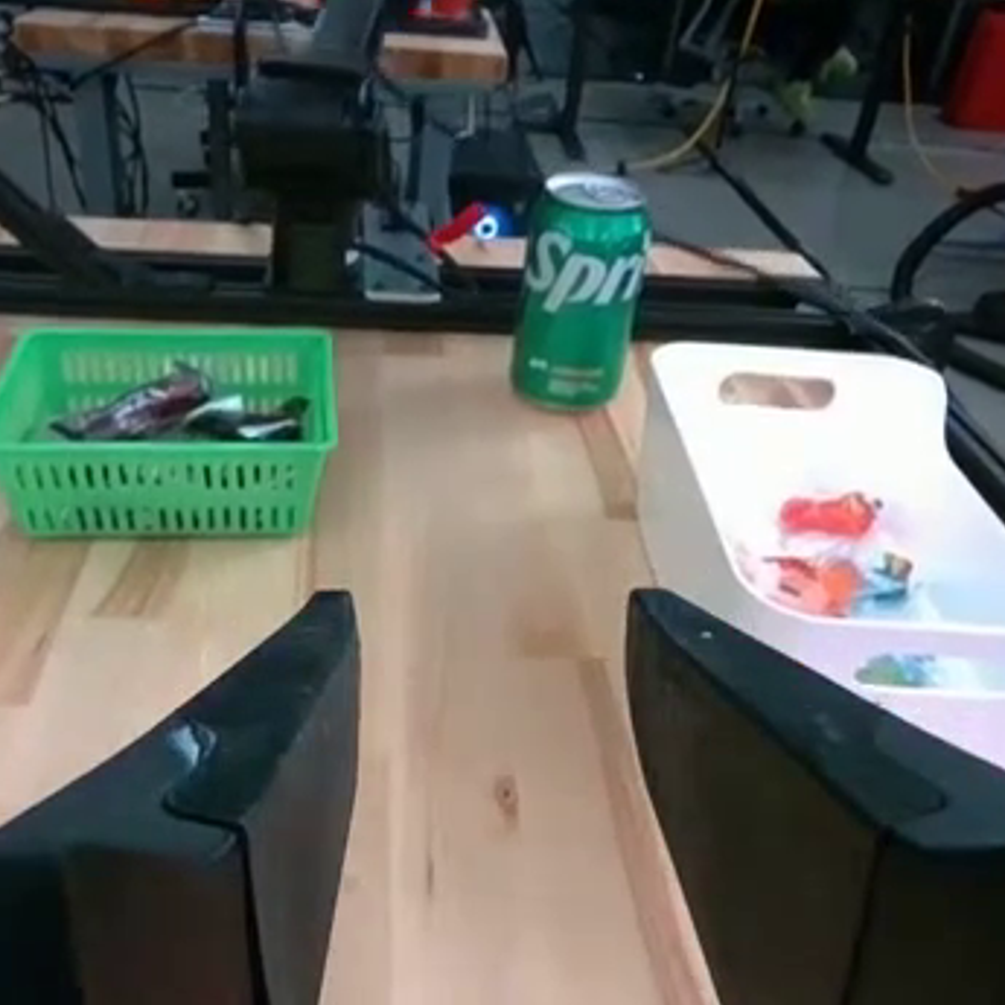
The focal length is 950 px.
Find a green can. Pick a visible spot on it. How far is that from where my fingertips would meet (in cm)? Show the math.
Where the fingertips would meet: pixel (516, 640), depth ≈ 10.9 cm
Green can: pixel (584, 292), depth ≈ 50.0 cm
Forward = object depth - fingertip depth = 50.0 - 10.9 = 39.1 cm
Right of the fingertips ≈ 7.4 cm
Down from the fingertips ≈ -11.6 cm
Total distance = sqrt(forward^2 + right^2 + down^2) = sqrt(39.1^2 + 7.4^2 + (-11.6)^2) = 41.5 cm
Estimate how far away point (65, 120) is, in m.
1.601
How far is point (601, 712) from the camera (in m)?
0.360
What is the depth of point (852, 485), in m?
0.468
